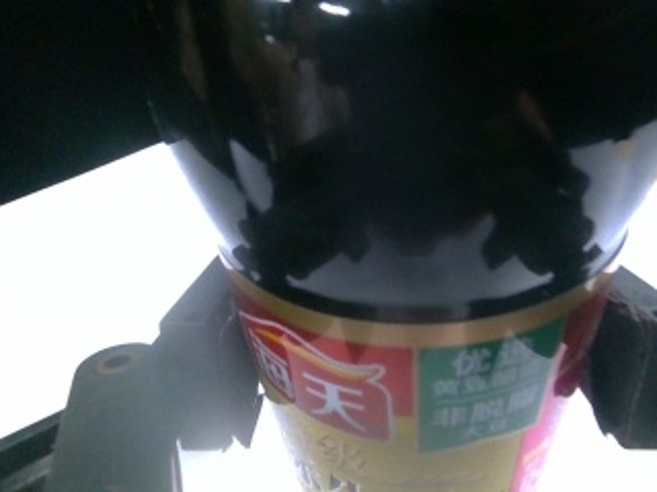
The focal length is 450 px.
depth reading for the point at <241, 236> (cm): 5.4
the point at <11, 447> observed depth (cm): 6.4
Euclidean distance the point at <116, 281> to the point at <387, 35> (cm): 28.6
depth at the point at <116, 281> (cm): 28.5
camera-to-point at <118, 216> distance (cm): 35.6
deeper of the point at <387, 35> and the point at <374, 458>: point at <374, 458>
depth to the point at <226, 367> (cm): 7.8
direct distance the point at <374, 458>–the point at <11, 447> (cm): 5.0
